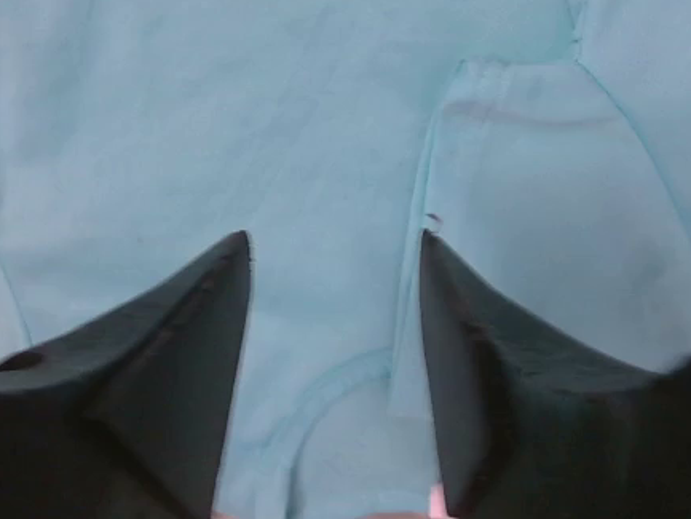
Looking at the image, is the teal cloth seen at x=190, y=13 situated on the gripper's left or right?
left
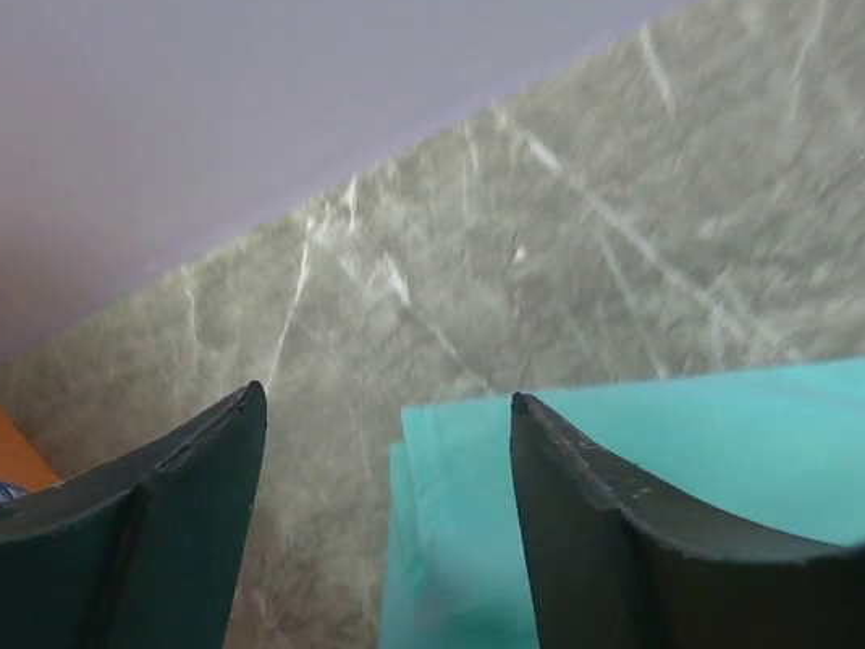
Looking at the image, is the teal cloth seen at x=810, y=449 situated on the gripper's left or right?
right
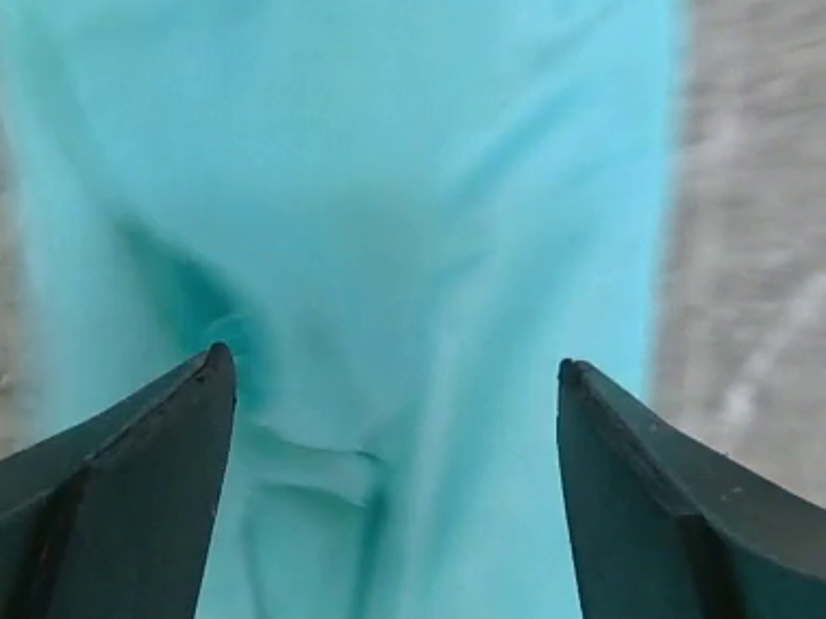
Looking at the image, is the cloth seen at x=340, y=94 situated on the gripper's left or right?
left
